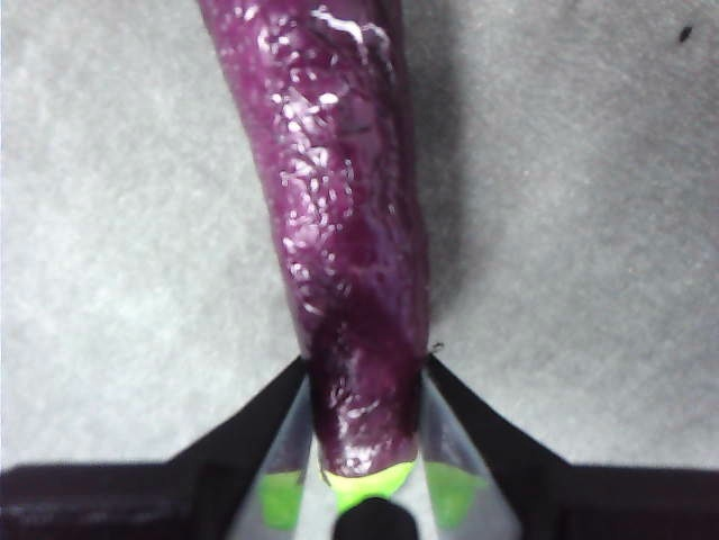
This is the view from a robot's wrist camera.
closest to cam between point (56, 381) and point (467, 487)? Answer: point (467, 487)
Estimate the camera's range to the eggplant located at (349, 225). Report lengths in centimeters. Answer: 9.9
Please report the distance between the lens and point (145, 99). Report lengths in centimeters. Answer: 13.9
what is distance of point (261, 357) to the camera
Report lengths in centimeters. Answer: 14.9
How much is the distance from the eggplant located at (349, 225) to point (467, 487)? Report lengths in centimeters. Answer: 5.1
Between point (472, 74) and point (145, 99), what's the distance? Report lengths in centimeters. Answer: 8.8
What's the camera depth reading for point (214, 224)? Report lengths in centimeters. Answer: 14.4
